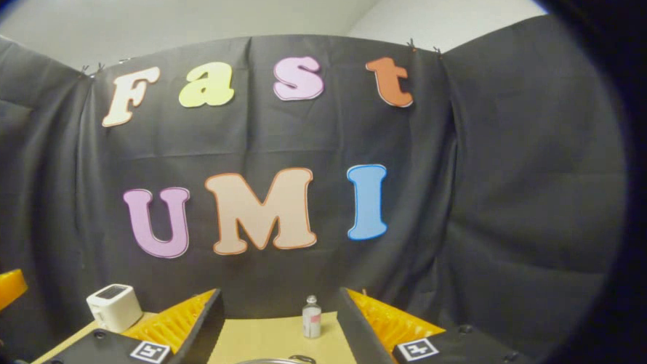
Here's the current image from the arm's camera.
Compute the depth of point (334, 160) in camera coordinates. Approximately 900 millimeters.
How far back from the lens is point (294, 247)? About 823 millimeters from the camera.
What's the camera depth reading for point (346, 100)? Somewhere near 950 millimeters.
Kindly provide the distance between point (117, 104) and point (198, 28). 1140 millimeters or so.
